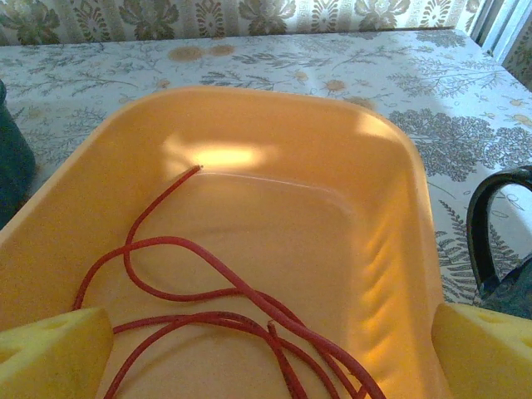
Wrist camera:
the teal bin located at (17, 160) sideways distance from gripper: left by 17cm
TCP advance needed to reach the orange tray located at (307, 197): 12cm
L/R of the orange tray located at (307, 197) w.r.t. gripper: right
